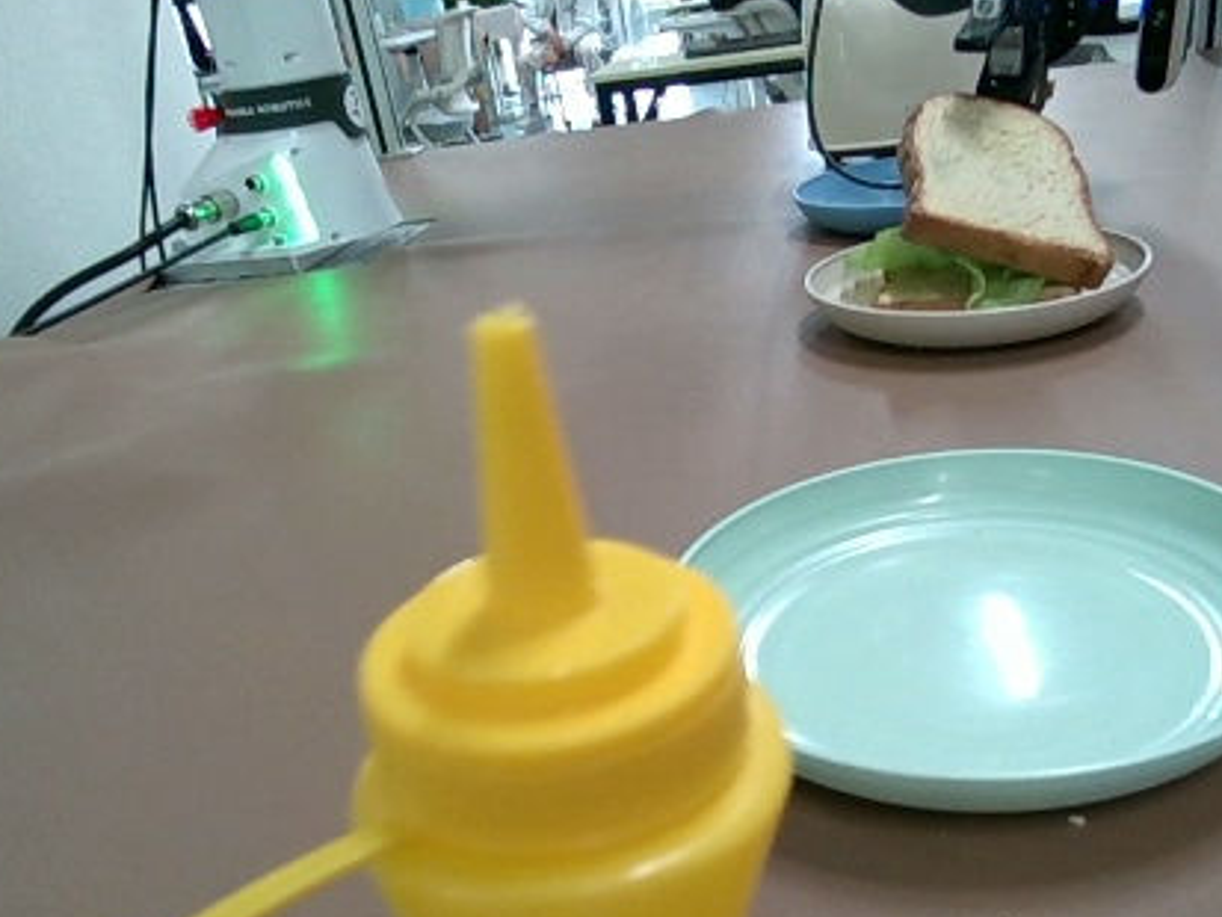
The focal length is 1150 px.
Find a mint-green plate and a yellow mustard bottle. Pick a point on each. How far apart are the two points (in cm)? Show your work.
Mint-green plate: at (986, 631), depth ≈ 36.4 cm
Yellow mustard bottle: at (578, 770), depth ≈ 8.6 cm
Gap across the image ≈ 9.6 cm
Depth gap = 36.4 - 8.6 = 27.8 cm
Distance = √(gap across the image² + depth gap²) = √(9.6² + 27.8²) = 29.4 cm
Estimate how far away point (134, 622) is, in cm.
46.0
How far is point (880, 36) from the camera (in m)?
1.030
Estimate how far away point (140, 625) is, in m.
0.456
